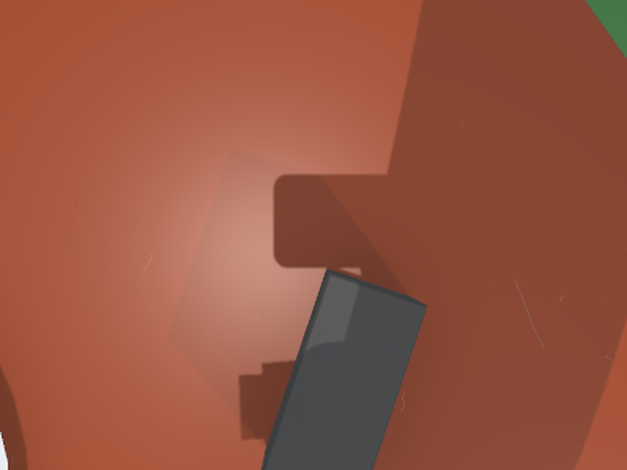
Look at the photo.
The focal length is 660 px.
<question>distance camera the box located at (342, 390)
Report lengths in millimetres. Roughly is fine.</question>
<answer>242 mm</answer>
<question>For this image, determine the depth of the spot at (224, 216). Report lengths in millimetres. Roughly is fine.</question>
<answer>286 mm</answer>
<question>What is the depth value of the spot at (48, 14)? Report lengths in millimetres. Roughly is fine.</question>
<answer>286 mm</answer>
